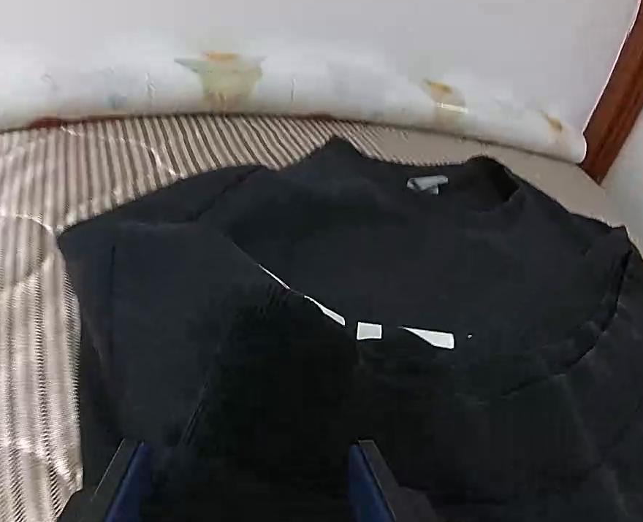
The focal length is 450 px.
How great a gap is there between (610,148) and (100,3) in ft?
2.622

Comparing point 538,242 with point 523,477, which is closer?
point 523,477

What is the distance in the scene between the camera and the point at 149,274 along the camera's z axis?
0.568 feet

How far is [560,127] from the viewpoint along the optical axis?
61.7 cm

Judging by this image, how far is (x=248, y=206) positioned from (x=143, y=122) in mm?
168

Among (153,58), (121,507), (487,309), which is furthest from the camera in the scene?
(153,58)

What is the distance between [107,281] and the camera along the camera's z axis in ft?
0.553

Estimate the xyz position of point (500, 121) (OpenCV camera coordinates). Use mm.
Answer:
(238, -189, 545)

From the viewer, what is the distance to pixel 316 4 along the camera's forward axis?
389mm

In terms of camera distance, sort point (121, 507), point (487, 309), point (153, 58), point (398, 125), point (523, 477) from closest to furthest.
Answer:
point (121, 507) < point (523, 477) < point (487, 309) < point (153, 58) < point (398, 125)

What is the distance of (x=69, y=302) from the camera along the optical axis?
19.9cm

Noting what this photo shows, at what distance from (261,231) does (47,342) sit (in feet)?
0.415

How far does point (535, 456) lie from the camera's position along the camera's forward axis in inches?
7.66

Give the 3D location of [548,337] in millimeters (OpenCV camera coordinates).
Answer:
(147, 43, 260)

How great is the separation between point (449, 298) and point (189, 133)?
23.6 cm

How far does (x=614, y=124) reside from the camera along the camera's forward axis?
0.654 m

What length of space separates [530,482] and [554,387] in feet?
0.215

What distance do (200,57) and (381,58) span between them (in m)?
0.201

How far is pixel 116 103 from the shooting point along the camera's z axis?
32.5 centimetres

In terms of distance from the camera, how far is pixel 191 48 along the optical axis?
36.5 cm

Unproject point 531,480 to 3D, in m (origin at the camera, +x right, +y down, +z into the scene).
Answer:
(0.107, 0.100, 0.185)

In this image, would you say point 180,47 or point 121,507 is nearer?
point 121,507

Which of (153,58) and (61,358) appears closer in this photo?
(61,358)
